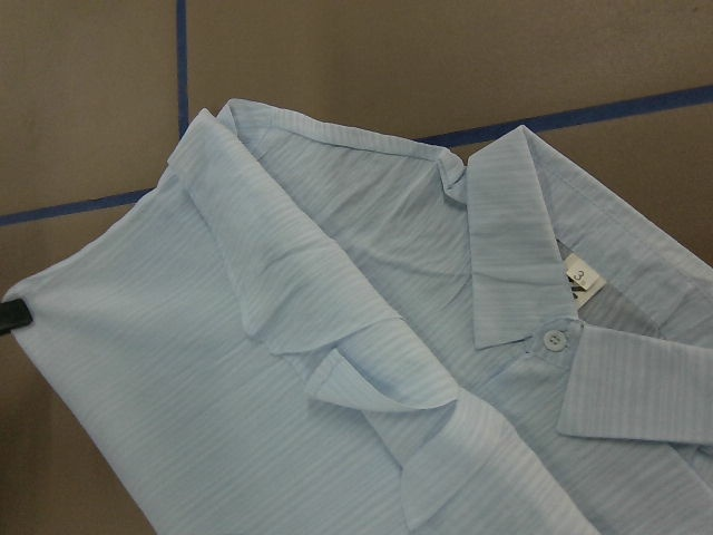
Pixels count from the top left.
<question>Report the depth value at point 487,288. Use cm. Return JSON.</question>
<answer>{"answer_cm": 30.7}</answer>
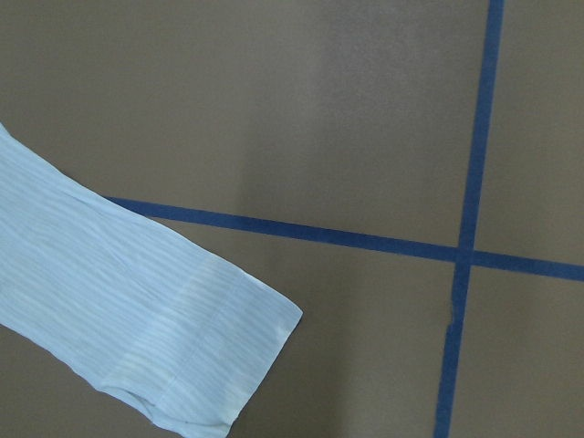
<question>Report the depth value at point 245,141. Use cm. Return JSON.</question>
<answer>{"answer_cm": 29.9}</answer>
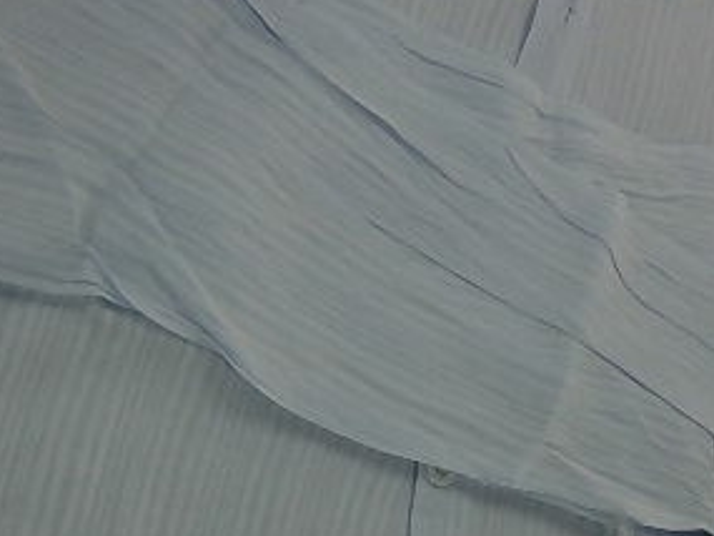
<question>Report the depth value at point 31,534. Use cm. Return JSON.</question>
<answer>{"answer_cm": 33.8}</answer>
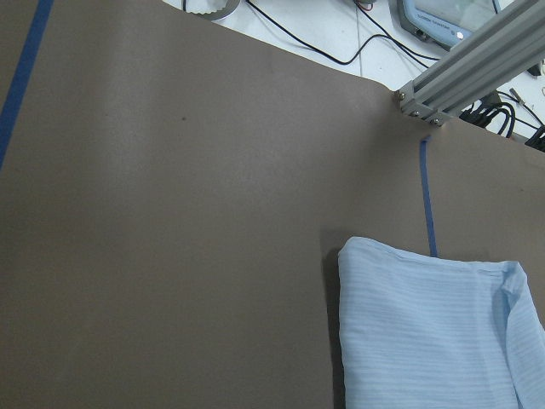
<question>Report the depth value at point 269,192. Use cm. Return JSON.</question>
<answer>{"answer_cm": 35.3}</answer>
